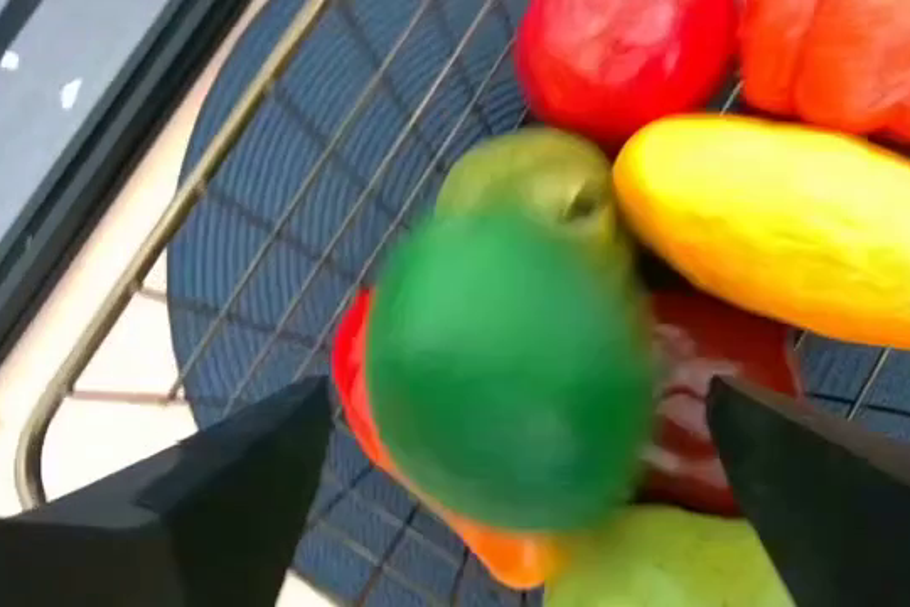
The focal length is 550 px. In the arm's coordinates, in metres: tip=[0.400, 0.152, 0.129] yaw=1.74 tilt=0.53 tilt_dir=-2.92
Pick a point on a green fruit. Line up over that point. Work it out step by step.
Green fruit: pixel (509, 359)
Spot straight below the gripper: (517, 403)
Error right in the picture ~ -0.001 m
Error up in the picture ~ 0.009 m
Picture right, in the arm's axes = (cos(yaw), sin(yaw)) = (cos(1.74), sin(1.74)) = (-0.168, 0.986)
Picture up, in the arm's axes = (-sin(yaw), cos(yaw)) = (-0.986, -0.168)
Move = error right * picture right + error up * picture up = -0.001 * (-0.168, 0.986) + 0.009 * (-0.986, -0.168) = (-0.009, -0.002) m
New position = tip + move = (0.400, 0.152) + (-0.009, -0.002) = (0.391, 0.150) m
Length of the move = sqrt((-0.009)**2 + (-0.002)**2) = 0.009 m
Lined up already (within 0.02 m)? 0.009 < 0.02, so yes
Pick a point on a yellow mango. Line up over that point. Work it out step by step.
Yellow mango: pixel (843, 241)
Spot straight below the gripper: (517, 403)
Error right in the picture ~ 0.083 m
Error up in the picture ~ 0.040 m
Picture right, in the arm's axes = (cos(yaw), sin(yaw)) = (cos(1.74), sin(1.74)) = (-0.168, 0.986)
Picture up, in the arm's axes = (-sin(yaw), cos(yaw)) = (-0.986, -0.168)
Move = error right * picture right + error up * picture up = 0.083 * (-0.168, 0.986) + 0.040 * (-0.986, -0.168) = (-0.053, 0.075) m
New position = tip + move = (0.400, 0.152) + (-0.053, 0.075) = (0.347, 0.227) m
Length of the move = sqrt((-0.053)**2 + 0.075**2) = 0.092 m
Lined up already (within 0.02 m)? 0.092 >= 0.02, so no
